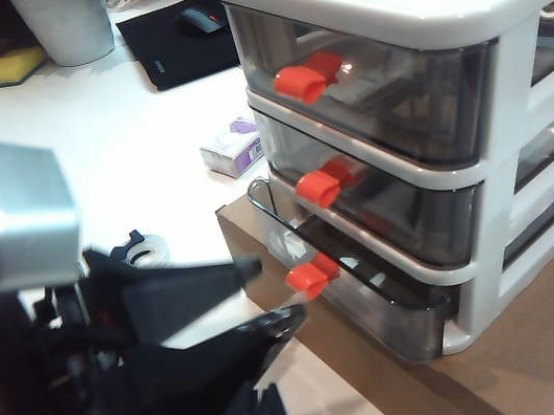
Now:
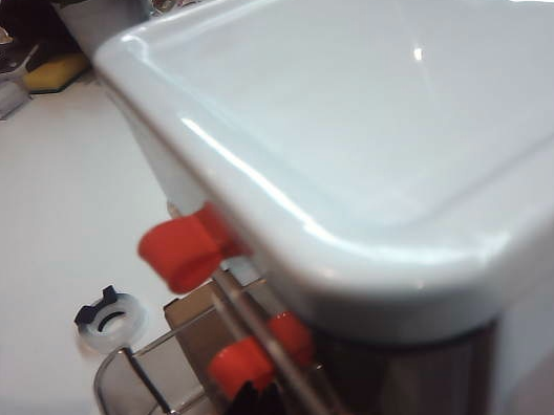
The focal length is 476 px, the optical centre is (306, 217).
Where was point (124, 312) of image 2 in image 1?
[151, 251]
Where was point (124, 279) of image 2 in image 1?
[141, 227]
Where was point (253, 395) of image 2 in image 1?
on the gripper
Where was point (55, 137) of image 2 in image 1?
[30, 123]
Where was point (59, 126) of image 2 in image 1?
[31, 113]
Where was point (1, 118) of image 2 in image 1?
out of view
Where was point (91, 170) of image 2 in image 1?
[79, 146]
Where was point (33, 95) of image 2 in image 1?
out of view
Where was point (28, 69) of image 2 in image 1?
out of view
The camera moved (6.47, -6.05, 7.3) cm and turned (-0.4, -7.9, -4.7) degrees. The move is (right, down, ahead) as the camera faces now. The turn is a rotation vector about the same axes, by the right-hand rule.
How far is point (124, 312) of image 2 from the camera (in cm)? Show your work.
Same point in image 1: (151, 251)
Lens distortion: small
Without the rotation = (151, 251) rotated by (0.4, 7.9, 4.7) degrees = (219, 237)
Shift in x = 219 - 124 = 95 px
Pixels from centre = 219 - 306 = -87 px
Depth = (focal length * move right - pixels from centre * move ahead) / shift = (476 * 6.47 - (-87) * 7.3) / 95 = (3079.72 - (-635.1)) / 95 = 3714.82 / 95 = 39.1 cm
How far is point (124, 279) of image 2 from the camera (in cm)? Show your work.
Same point in image 1: (141, 227)
Lens distortion: small
Without the rotation = (141, 227) rotated by (0.4, 7.9, 4.7) degrees = (211, 213)
Shift in x = 211 - 124 = 87 px
Pixels from centre = 211 - 306 = -95 px
Depth = (focal length * move right - pixels from centre * move ahead) / shift = (476 * 6.47 - (-95) * 7.3) / 87 = (3079.72 - (-693.5)) / 87 = 3773.22 / 87 = 43.4 cm
